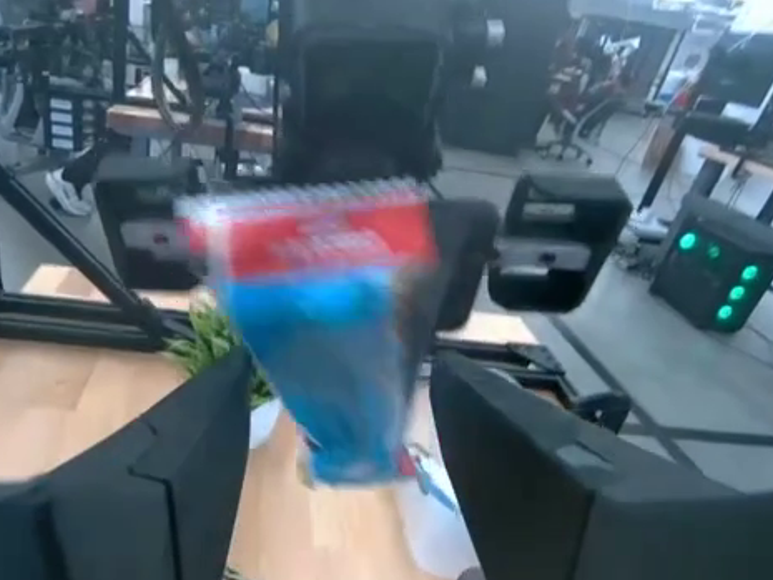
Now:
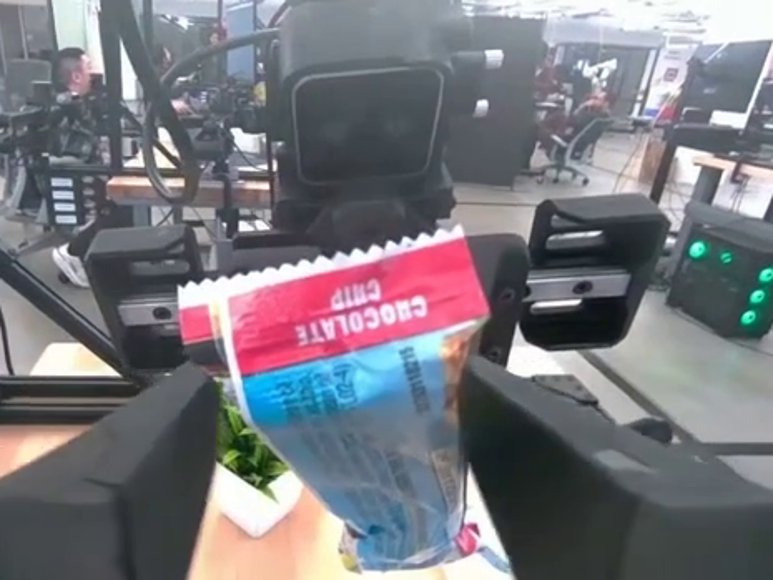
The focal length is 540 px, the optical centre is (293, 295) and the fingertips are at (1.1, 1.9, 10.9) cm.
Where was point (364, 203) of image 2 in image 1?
[359, 156]
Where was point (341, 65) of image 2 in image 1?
[348, 25]
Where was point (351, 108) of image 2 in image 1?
[355, 68]
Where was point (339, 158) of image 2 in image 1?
[341, 112]
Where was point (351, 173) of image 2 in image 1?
[350, 127]
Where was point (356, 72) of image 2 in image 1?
[361, 35]
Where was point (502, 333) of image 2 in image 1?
[467, 289]
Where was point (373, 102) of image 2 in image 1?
[374, 65]
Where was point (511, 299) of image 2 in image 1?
[478, 260]
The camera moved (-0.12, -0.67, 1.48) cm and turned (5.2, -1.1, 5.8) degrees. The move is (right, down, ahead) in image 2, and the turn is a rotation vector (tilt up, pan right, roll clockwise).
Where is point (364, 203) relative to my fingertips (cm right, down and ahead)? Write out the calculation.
Same point in image 1: (359, 156)
Lens distortion: small
Corrected for the turn = (359, 156) rotated by (-5.2, 1.1, -5.8) degrees = (356, 201)
Parallax in x = 356 - 364 = -8 px, too small to triangulate
Estimated depth ≈ 18.4 cm
Right of the camera = (x - centre x) × depth / focal length = (364 - 293) × 18.4 / 540 = 2.4 cm
Down from the camera = (y - centre y) × depth / focal length = (203 - 295) × 18.4 / 540 = -3.1 cm
From the fingertips = (right, down, depth) - fingertips = (2.4, -3.1, 18.4) - (1.1, 1.9, 10.9) = (1.3, -5.0, 7.5) cm
If I closed now, would that point be between the fingertips? no
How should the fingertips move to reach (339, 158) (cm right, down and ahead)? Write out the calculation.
Same point in image 1: (341, 112)
Lens distortion: small
Corrected for the turn = (341, 112) rotated by (-5.2, 1.1, -5.8) degrees = (334, 161)
Parallax in x = 334 - 339 = -5 px, too small to triangulate
Estimated depth ≈ 17.6 cm
Right of the camera = (x - centre x) × depth / focal length = (339 - 293) × 17.6 / 540 = 1.5 cm
Down from the camera = (y - centre y) × depth / focal length = (158 - 295) × 17.6 / 540 = -4.5 cm
From the fingertips = (right, down, depth) - fingertips = (1.5, -4.5, 17.6) - (1.1, 1.9, 10.9) = (0.4, -6.4, 6.7) cm
If I closed now, would that point be between the fingertips? no
